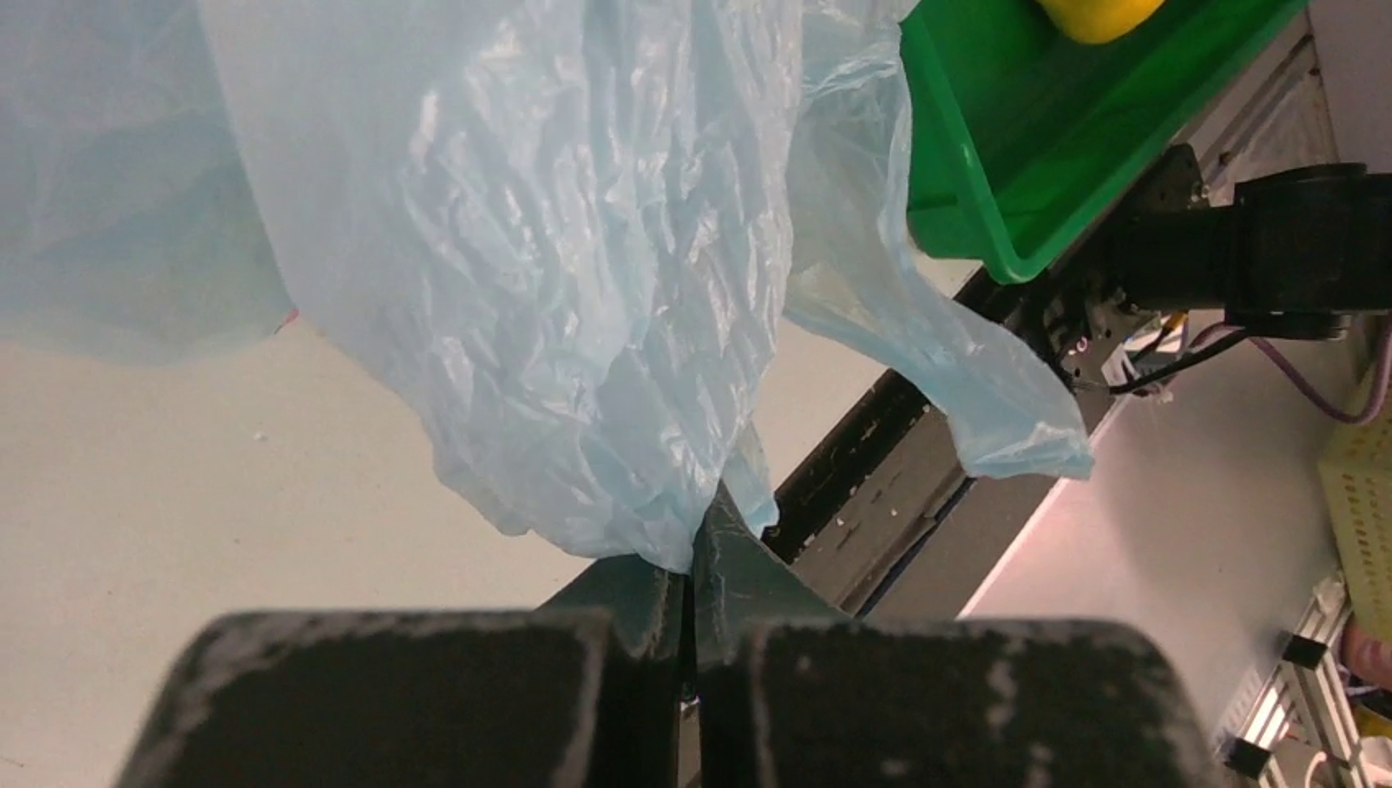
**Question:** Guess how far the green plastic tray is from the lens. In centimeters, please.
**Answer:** 41.7 centimetres.

